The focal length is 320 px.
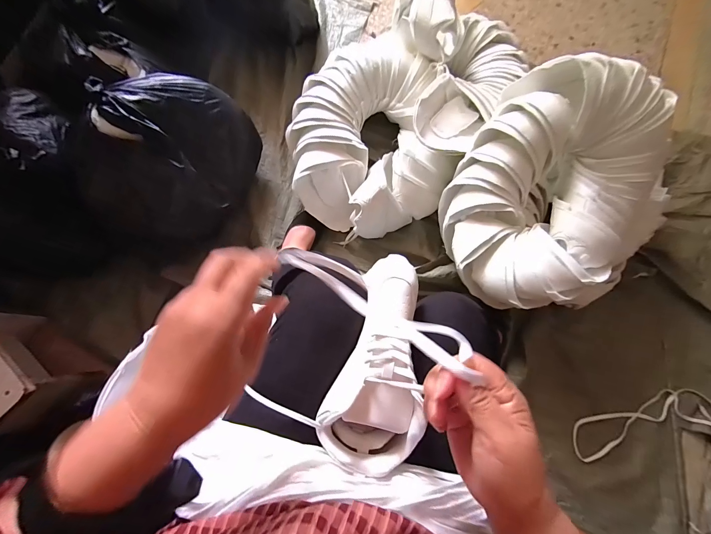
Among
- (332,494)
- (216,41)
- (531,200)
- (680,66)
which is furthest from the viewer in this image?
(680,66)

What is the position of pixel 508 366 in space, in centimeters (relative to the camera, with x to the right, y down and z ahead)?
(38.8, 25.2, 80.4)

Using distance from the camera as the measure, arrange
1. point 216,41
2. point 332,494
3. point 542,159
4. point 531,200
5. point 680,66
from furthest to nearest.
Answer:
point 680,66 > point 216,41 > point 531,200 > point 542,159 > point 332,494

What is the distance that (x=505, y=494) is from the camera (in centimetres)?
21.7

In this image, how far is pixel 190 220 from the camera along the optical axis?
2.348 ft

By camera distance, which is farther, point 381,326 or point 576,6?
point 576,6

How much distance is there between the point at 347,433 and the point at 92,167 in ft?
2.482

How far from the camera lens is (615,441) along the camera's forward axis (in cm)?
80.7

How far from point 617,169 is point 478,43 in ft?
1.771

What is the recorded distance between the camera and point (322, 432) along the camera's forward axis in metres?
0.346

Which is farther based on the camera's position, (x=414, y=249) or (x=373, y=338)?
(x=414, y=249)

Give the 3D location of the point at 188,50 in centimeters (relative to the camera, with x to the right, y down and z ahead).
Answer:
(-48.6, -63.2, 92.3)

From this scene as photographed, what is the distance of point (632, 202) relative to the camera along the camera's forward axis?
660mm

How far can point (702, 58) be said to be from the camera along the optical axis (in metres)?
1.139

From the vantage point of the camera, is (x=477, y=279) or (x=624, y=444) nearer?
(x=477, y=279)

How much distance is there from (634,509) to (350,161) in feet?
3.686

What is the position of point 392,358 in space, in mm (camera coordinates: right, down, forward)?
(40, 99, 341)

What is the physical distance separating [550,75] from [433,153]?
280 mm

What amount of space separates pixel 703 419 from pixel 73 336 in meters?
1.621

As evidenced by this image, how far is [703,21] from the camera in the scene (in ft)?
3.917

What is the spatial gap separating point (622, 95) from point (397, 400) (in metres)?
0.735

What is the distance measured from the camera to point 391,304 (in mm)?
359

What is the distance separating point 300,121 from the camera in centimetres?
83.6
